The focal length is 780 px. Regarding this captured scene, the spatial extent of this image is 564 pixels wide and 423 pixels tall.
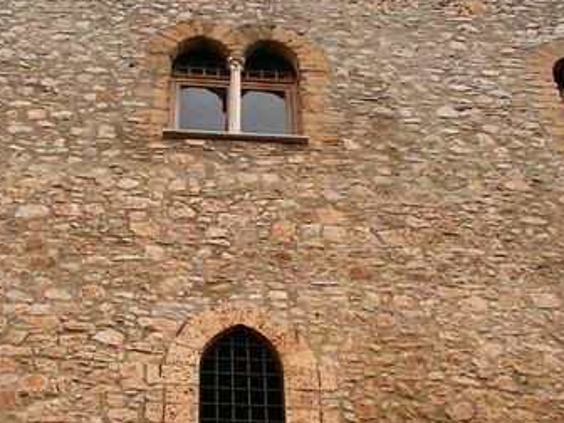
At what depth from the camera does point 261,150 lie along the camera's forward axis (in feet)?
25.1

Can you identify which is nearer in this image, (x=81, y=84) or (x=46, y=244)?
(x=46, y=244)

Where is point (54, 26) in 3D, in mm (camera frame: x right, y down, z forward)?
(-2506, -2044, 8442)

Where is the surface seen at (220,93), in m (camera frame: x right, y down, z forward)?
(-0.67, -1.28, 8.43)

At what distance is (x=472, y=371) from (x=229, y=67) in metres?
4.10

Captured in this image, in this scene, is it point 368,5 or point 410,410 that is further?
point 368,5

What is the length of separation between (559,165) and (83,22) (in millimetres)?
5244

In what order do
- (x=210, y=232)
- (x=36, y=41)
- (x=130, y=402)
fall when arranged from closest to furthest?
1. (x=130, y=402)
2. (x=210, y=232)
3. (x=36, y=41)

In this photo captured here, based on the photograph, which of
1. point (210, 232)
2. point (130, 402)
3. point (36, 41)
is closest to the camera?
point (130, 402)

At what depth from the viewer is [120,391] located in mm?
5946

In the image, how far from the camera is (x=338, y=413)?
6114 millimetres

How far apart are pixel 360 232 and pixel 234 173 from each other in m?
1.31

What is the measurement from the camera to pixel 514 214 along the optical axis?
7647 millimetres

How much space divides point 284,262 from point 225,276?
1.79 ft

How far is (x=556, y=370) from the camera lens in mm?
6670

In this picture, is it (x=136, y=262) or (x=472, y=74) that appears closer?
(x=136, y=262)

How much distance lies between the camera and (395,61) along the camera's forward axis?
8793mm

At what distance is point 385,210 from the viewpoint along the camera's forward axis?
24.4 feet

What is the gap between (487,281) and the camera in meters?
7.12

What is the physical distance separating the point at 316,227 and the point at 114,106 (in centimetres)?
242

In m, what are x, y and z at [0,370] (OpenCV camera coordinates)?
(-2.22, 1.25, 5.91)

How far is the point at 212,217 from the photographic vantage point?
23.3 feet

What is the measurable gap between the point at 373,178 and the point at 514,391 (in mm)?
2362
